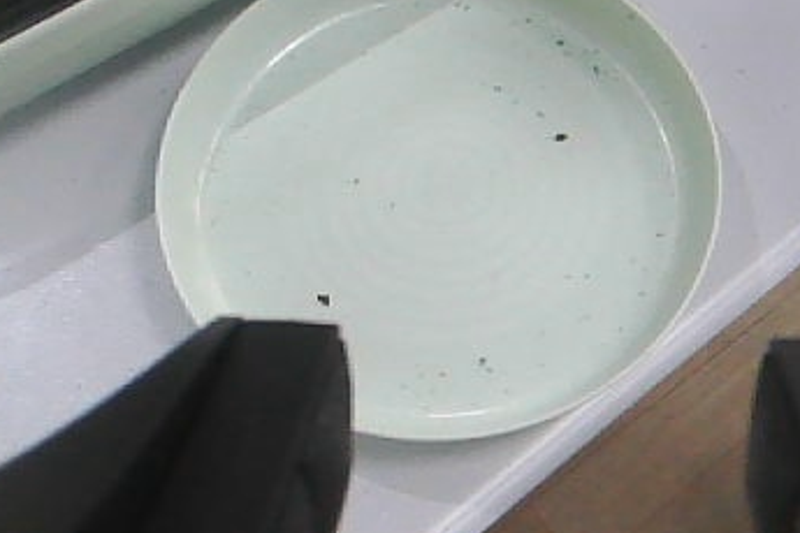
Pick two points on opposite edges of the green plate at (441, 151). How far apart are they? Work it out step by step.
True span ≈ 18.1 cm
Opposite edges: (223, 35), (662, 329)
Apparent span = sqrt((662 - 223)^2 + (329 - 35)^2) = 528 px
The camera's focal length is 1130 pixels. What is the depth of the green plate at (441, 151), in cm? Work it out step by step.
Depth = focal length * true span / apparent span = 1130 * 18.1 / 528 = 38.7 cm
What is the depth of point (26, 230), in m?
0.379
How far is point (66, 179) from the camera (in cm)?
38.9
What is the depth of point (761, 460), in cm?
11.2
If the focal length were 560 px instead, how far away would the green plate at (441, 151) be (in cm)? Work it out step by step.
Depth = focal length * true span / apparent span = 560 * 18.1 / 528 = 19.2 cm
